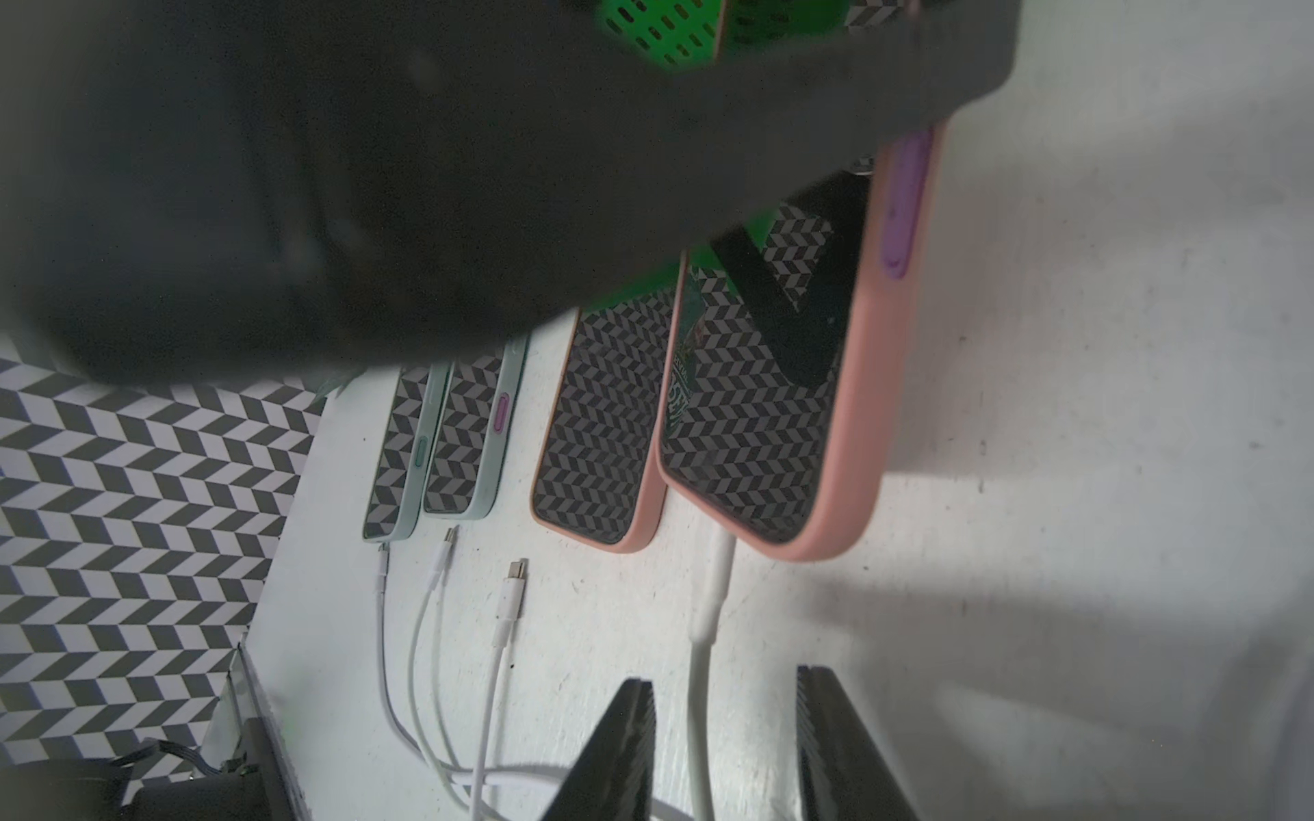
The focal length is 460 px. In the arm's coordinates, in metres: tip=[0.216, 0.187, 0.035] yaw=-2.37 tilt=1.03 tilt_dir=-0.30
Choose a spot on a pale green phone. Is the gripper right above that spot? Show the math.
Pale green phone: pixel (467, 441)
Spot straight below the gripper: (772, 675)
Error right in the picture ≈ -0.170 m
Error up in the picture ≈ 0.095 m
Picture right, in the arm's axes = (cos(yaw), sin(yaw)) = (cos(-2.37), sin(-2.37)) = (-0.717, -0.697)
Picture up, in the arm's axes = (-sin(yaw), cos(yaw)) = (0.697, -0.717)
Move = error right × picture right + error up × picture up = -0.170 × (-0.717, -0.697) + 0.095 × (0.697, -0.717) = (0.188, 0.050) m
Target = tip + move = (0.216, 0.187) + (0.188, 0.050) = (0.404, 0.237) m
Distance to move = √(0.188² + 0.050²) = 0.195 m
Lined up (within 0.02 m)? 0.195 ≥ 0.02, so no
